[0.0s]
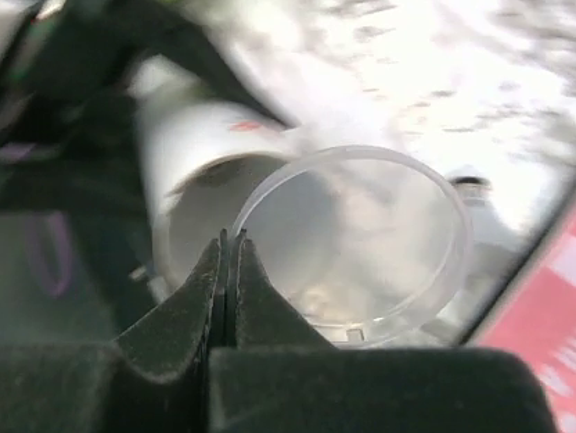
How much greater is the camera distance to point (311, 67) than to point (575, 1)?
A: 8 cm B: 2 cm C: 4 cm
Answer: A
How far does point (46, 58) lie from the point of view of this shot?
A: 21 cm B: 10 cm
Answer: A
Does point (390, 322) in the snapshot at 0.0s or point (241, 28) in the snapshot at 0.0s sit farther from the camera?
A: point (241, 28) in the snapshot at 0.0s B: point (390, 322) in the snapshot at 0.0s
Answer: A
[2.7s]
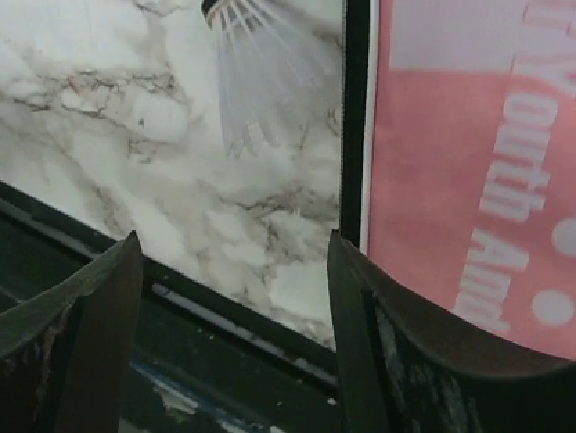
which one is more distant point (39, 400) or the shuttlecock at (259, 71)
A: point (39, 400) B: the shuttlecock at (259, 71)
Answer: B
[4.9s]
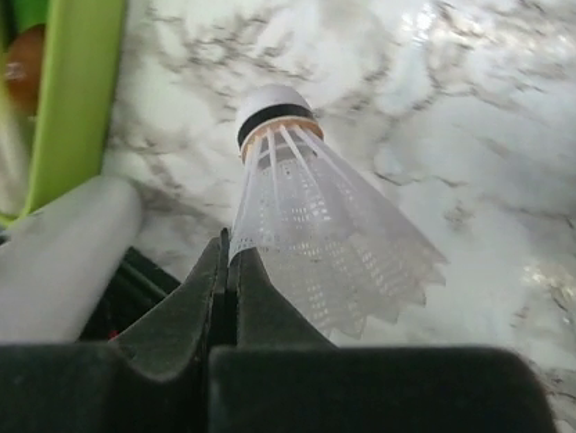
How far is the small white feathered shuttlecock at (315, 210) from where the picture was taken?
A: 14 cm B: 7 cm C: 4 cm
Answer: A
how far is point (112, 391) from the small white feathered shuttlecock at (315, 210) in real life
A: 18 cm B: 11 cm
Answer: B
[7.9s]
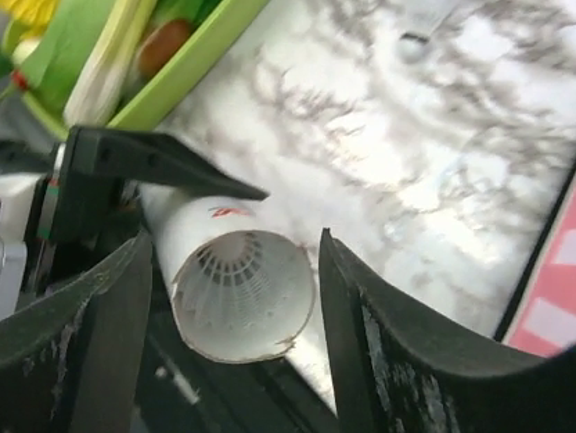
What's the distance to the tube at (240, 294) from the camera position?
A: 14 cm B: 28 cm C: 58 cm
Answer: B
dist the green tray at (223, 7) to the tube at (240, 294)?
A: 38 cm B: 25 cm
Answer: A
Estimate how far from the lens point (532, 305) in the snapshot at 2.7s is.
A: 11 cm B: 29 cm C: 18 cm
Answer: C
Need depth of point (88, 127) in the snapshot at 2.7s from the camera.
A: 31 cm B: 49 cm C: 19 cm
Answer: A
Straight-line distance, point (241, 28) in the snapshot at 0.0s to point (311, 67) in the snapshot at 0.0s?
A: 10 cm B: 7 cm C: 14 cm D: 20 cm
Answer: A
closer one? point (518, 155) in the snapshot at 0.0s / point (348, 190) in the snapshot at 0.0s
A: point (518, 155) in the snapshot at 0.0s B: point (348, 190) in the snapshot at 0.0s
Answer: B
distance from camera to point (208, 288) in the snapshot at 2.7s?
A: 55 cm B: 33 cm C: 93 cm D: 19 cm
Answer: B
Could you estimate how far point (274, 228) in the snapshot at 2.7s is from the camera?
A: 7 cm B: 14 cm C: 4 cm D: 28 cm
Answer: D
